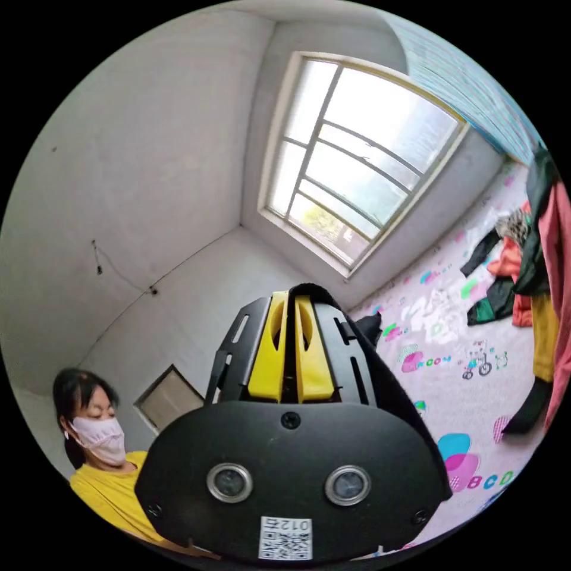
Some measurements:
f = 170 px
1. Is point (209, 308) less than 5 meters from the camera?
yes
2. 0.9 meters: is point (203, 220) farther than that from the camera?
yes
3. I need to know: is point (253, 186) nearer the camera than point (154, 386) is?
no
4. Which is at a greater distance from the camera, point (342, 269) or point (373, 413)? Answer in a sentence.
Comparing how far point (342, 269) and point (373, 413) are from the camera, the farther is point (342, 269).
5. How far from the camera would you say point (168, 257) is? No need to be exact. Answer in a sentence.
The photo places point (168, 257) at a depth of 2.2 meters.
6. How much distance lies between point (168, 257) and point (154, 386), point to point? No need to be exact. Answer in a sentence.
The real-world distance between point (168, 257) and point (154, 386) is approximately 1.9 meters.
